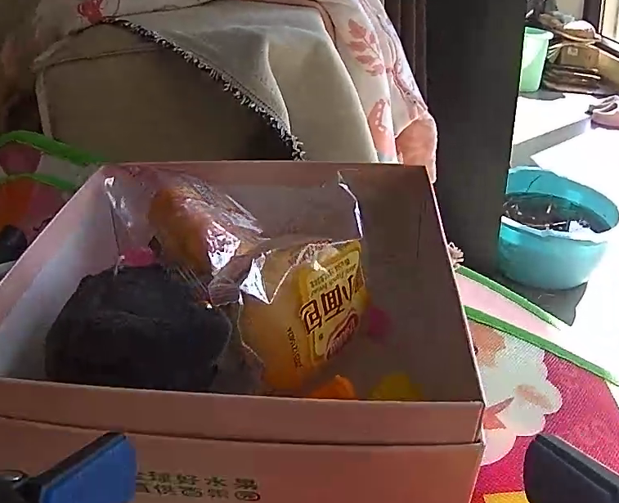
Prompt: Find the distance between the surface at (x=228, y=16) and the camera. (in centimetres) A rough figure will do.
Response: 48 cm

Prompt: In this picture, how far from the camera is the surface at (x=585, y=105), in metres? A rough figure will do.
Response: 2.66 m

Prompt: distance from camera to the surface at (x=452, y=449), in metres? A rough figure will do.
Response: 0.19 m

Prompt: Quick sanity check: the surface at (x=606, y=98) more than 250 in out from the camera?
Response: no

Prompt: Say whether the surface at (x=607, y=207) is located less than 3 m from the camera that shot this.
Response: yes

